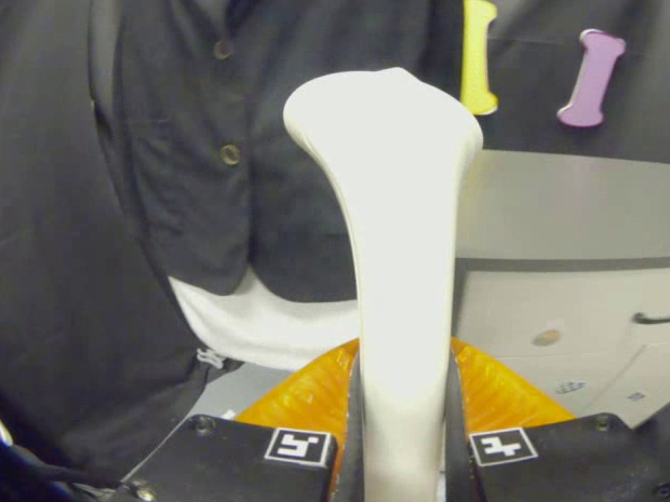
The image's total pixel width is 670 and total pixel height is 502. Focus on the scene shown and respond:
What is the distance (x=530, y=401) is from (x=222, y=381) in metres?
0.833

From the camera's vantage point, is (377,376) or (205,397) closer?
(377,376)

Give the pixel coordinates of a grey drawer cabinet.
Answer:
[627, 273]

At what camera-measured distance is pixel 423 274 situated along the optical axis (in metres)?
0.115

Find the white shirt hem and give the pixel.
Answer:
[259, 327]

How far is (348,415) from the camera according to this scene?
9.0 cm

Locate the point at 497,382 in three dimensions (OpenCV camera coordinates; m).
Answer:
(0.049, 0.052, 0.097)

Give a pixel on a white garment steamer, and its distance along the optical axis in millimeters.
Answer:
(394,241), 117 millimeters

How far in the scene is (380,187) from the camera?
0.393 feet

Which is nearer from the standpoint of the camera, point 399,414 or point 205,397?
point 399,414

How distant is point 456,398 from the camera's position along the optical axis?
0.299 feet

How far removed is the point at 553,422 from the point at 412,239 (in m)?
0.083

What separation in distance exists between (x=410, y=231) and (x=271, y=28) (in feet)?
0.708

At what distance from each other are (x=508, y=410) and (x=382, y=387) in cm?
4.1

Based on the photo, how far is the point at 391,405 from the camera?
0.334 feet

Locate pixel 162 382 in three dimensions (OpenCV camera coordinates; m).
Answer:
(-0.422, 0.366, 0.686)

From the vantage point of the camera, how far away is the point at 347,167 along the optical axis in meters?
0.124

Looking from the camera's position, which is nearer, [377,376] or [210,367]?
[377,376]

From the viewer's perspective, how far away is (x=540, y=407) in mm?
78

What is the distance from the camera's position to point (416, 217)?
4.63 inches

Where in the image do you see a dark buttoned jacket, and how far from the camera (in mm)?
(270, 79), 225 mm
